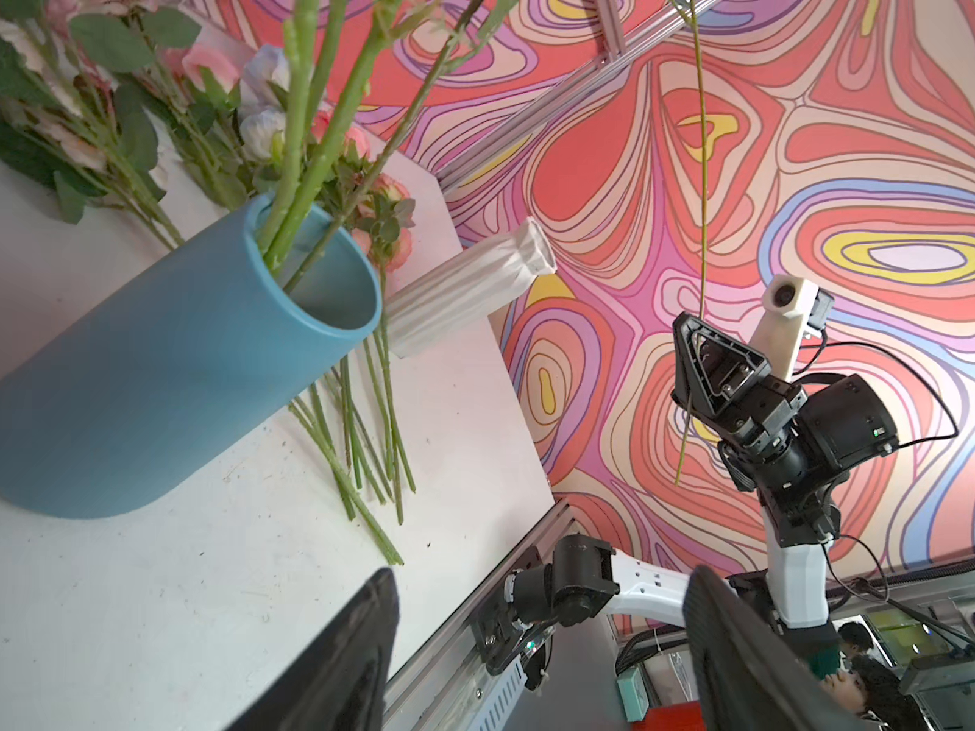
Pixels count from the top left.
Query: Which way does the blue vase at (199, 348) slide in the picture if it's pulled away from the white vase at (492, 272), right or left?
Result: Left
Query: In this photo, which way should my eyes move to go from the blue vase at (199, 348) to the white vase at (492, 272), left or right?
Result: Right
